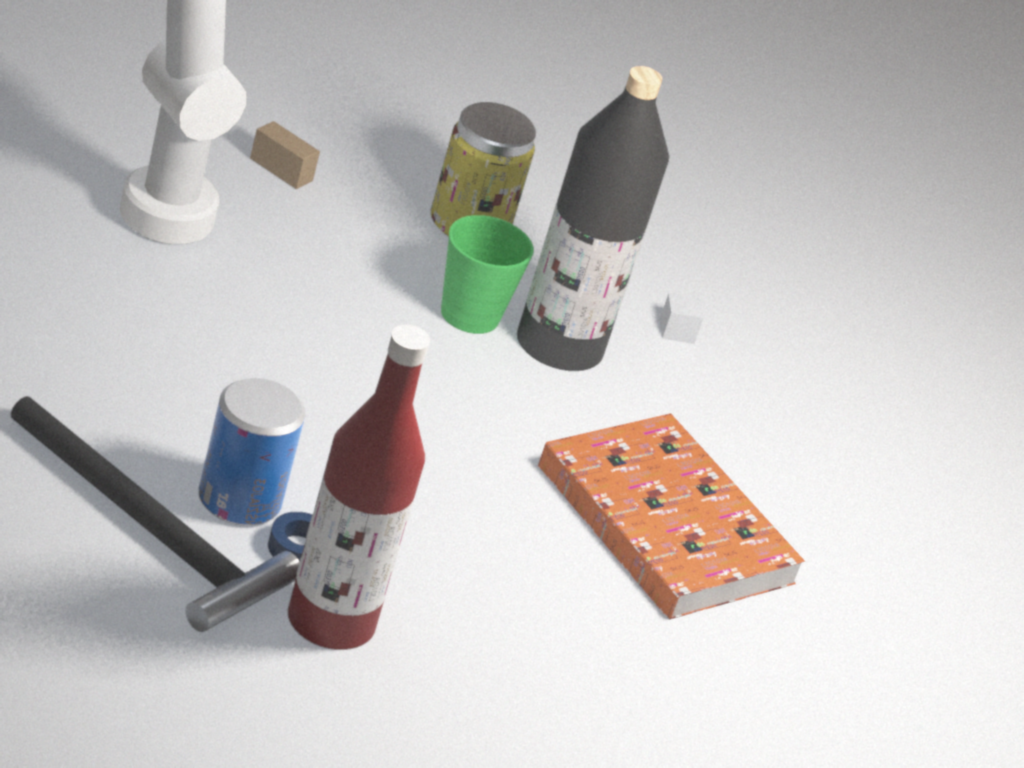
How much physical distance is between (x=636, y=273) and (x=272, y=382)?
580mm

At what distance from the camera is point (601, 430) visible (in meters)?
2.628

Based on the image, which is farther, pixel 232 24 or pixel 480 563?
pixel 232 24

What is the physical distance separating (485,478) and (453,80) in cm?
67.0

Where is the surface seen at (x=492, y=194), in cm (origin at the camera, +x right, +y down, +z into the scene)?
(-1.9, -18.7, 281.9)

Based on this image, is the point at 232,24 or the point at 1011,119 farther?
the point at 1011,119

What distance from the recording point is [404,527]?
230.2 centimetres

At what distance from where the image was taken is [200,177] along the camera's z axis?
272.9 centimetres

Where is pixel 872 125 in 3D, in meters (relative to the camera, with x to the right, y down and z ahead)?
(0.410, -0.294, 3.247)

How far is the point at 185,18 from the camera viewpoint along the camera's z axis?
2.597 m

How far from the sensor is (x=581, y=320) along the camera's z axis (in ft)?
8.856

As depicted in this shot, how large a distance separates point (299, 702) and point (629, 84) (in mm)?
662

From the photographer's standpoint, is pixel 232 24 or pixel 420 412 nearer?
pixel 420 412

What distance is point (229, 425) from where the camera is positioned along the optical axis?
7.833ft

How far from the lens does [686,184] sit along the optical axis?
10.012ft

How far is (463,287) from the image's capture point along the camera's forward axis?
8.891ft

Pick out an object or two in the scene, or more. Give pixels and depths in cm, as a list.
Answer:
- can (251, 451): 239.2 cm
- cup (482, 271): 268.8 cm

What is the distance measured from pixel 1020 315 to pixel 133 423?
100.5cm
